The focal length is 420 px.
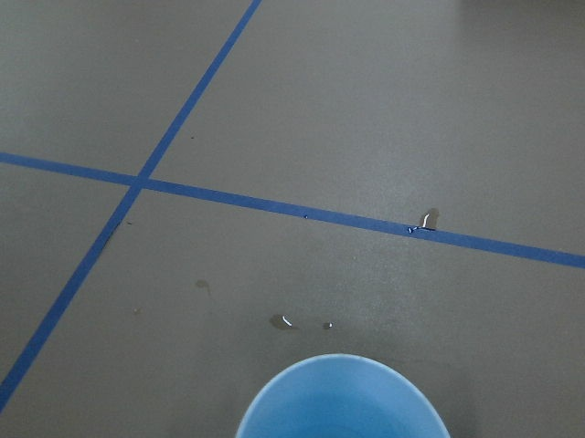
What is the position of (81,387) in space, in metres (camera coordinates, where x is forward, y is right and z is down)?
(0.238, -0.119, 0.096)

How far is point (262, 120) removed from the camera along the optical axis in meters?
0.370

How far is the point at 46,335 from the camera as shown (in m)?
0.257

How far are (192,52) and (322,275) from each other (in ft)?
0.956

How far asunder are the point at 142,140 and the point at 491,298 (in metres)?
0.295

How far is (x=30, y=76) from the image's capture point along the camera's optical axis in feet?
1.381

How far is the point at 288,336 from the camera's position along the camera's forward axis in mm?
252

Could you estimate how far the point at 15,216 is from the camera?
1.028 feet

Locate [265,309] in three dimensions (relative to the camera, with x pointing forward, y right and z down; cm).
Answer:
(26.3, -1.7, 5.8)

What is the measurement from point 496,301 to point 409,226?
73 millimetres

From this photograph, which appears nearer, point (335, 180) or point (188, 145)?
point (335, 180)

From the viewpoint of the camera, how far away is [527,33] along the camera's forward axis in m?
0.442

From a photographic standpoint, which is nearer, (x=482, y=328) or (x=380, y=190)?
(x=482, y=328)

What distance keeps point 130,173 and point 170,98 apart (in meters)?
0.097

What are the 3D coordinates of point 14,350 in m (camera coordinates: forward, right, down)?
(0.252, -0.167, 0.080)

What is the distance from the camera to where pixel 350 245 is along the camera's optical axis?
0.949 feet

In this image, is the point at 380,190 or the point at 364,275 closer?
the point at 364,275

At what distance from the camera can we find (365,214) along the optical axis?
30.5cm

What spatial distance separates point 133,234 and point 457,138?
0.874 ft

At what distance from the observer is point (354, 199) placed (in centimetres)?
31.4

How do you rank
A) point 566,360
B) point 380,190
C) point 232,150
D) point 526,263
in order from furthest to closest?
point 232,150 → point 380,190 → point 526,263 → point 566,360

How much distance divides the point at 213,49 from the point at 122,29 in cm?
11.7

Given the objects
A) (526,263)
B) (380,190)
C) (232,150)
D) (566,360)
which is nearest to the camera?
(566,360)
